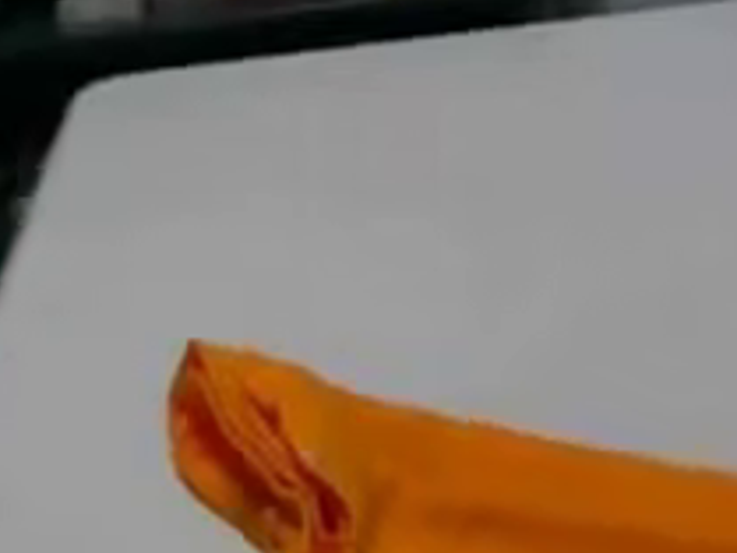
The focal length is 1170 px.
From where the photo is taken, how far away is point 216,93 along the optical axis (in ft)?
2.025

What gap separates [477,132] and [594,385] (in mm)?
195

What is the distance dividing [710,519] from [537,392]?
10.3cm

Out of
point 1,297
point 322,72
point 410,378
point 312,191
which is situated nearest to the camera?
point 410,378

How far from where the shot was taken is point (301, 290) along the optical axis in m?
0.450

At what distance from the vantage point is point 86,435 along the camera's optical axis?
0.385 meters

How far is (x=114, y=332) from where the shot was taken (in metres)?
0.438

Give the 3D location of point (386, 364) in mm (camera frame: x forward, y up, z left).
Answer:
(405, -31, -5)

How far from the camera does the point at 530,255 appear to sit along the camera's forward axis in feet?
1.495

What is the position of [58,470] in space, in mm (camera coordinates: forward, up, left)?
(372, -64, 102)

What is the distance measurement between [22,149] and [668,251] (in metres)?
1.716

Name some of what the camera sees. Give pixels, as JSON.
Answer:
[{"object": "fabric", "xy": [297, 480]}]

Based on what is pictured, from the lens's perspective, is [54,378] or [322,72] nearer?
[54,378]

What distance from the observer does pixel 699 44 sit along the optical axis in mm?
605

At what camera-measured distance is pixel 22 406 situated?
402 mm

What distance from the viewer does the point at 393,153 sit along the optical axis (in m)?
0.541

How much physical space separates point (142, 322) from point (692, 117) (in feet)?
0.867
